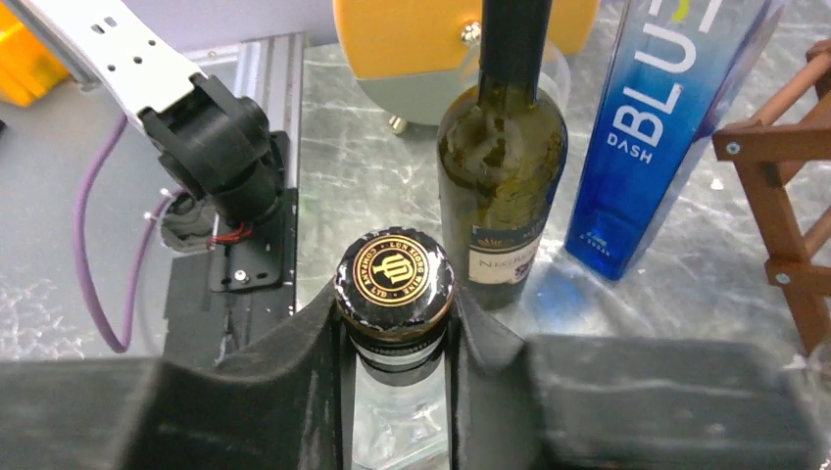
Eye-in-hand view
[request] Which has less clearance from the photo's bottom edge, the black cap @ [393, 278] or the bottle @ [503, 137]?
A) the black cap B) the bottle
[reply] A) the black cap
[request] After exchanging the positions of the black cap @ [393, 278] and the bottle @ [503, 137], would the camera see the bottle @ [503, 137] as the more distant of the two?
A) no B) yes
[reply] A) no
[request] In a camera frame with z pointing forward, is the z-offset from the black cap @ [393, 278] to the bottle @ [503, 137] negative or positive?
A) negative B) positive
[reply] B) positive
